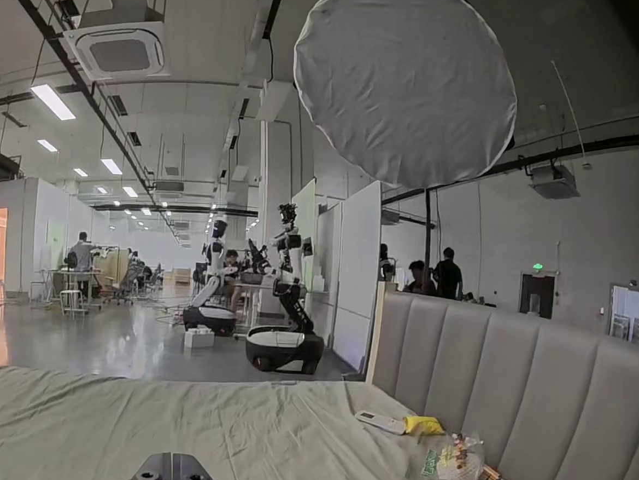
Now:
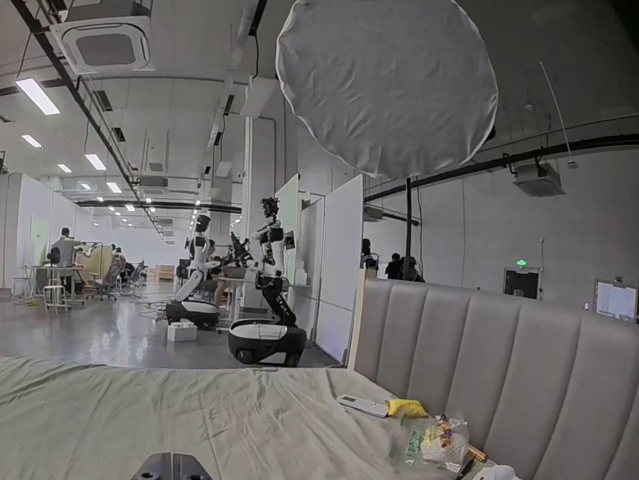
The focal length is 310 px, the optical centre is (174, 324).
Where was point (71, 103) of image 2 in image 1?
[86, 108]
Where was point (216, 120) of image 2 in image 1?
[231, 124]
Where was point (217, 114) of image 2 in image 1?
[232, 118]
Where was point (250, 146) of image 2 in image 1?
[266, 150]
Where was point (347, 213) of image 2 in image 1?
[365, 219]
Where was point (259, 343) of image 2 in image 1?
[277, 351]
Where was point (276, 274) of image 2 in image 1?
[294, 281]
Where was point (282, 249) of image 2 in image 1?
[300, 256]
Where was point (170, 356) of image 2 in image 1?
[187, 362]
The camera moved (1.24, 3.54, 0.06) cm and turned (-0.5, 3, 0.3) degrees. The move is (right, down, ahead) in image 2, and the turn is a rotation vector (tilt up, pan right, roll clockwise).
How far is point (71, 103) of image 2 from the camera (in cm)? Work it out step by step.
Match in image 1: (86, 108)
Lens distortion: too large to triangulate
Depth: about 507.6 cm
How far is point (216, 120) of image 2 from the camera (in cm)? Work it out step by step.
Match in image 1: (231, 124)
Lens distortion: too large to triangulate
Depth: about 591.8 cm
